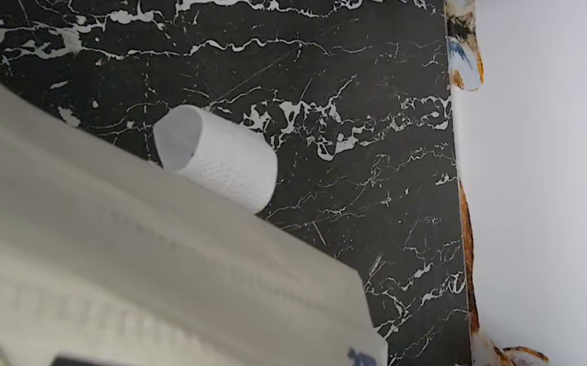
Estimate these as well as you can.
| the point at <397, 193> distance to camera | 19.5 inches |
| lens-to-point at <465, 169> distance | 22.7 inches |
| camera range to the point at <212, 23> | 14.8 inches |
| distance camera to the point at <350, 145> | 17.9 inches |
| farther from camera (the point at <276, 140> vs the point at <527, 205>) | the point at <527, 205> |
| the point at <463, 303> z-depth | 22.5 inches |
